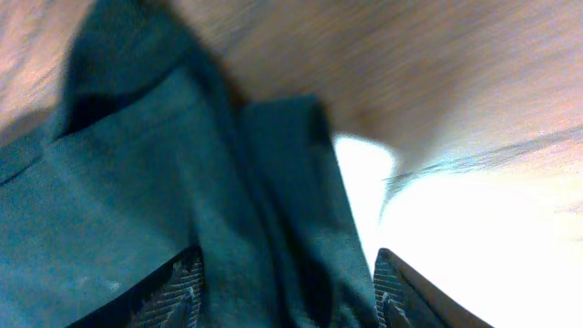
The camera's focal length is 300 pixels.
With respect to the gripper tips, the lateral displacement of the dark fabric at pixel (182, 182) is thirty-three millimetres to the left.
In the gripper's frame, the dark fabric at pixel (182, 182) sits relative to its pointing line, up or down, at twenty-seven millimetres up.
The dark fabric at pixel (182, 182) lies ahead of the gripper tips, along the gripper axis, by ten millimetres.
